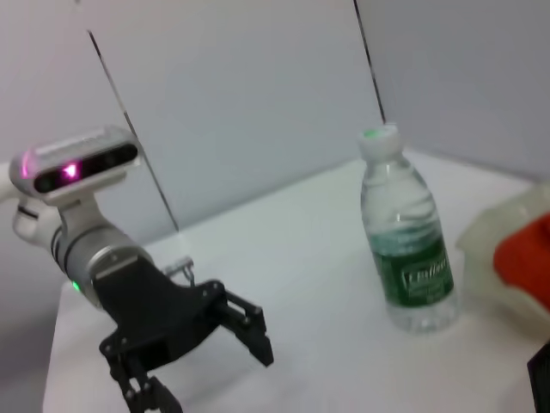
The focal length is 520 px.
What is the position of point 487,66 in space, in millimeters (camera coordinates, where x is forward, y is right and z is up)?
(630, 248, 169)

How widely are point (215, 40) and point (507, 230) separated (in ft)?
1.747

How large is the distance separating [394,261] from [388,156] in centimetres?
8.4

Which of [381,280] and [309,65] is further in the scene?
[309,65]

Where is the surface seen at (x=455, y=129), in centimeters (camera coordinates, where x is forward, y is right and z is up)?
(74.2, 24.8, 11.0)

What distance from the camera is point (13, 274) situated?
81.8 centimetres

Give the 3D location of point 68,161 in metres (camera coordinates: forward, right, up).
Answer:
(0.372, -0.151, 0.033)

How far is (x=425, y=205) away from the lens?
40.5cm

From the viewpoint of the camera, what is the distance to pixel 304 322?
0.513m

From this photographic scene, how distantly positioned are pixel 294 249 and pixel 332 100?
327 millimetres

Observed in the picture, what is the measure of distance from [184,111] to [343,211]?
0.304 metres

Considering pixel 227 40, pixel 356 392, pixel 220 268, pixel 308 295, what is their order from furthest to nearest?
pixel 227 40
pixel 220 268
pixel 308 295
pixel 356 392

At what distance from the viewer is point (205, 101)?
83.1 cm

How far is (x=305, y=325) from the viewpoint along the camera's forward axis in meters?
0.507

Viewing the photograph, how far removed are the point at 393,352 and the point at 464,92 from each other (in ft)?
1.318

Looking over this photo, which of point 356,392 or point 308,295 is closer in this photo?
point 356,392

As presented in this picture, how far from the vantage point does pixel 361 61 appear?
0.876m

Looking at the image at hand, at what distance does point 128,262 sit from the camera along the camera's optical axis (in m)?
0.395

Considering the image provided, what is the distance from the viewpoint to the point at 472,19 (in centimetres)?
62.1

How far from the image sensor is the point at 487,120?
0.671 meters

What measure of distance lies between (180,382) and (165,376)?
23 mm

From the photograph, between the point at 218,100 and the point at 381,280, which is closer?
the point at 381,280

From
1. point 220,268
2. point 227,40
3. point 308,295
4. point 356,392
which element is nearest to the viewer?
point 356,392
